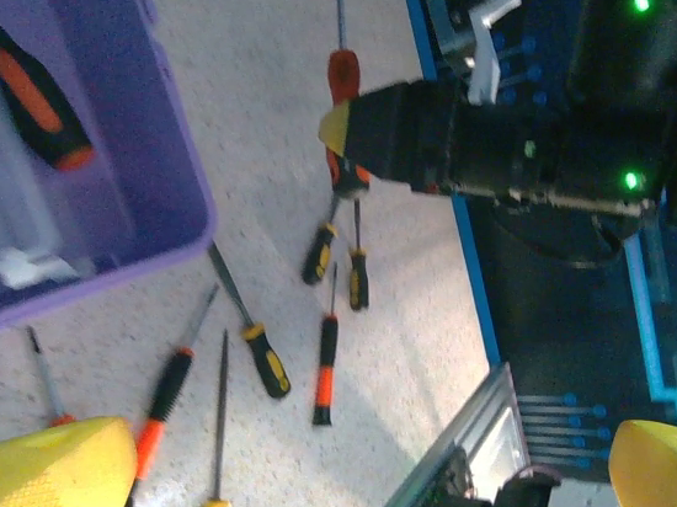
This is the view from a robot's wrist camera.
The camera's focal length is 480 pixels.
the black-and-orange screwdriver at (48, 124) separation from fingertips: 23.3 centimetres
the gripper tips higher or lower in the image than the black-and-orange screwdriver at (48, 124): Lower
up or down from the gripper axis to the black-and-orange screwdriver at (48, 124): Up
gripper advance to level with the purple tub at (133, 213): 19.7 centimetres
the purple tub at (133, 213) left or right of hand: Left
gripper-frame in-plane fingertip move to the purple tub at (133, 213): 14.2 centimetres to the left and 2.7 centimetres down
